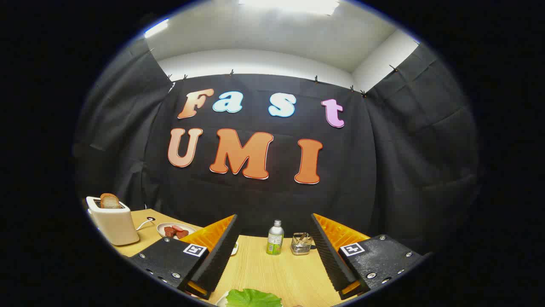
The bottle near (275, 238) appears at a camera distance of 43.8 centimeters.
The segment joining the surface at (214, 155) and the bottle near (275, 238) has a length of 65.1 centimeters.
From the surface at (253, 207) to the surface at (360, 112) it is 113.6 centimeters.
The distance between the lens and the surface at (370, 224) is 70.1 centimeters.
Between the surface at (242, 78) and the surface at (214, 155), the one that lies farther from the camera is the surface at (242, 78).
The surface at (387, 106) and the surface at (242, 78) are 125.0 centimeters apart.
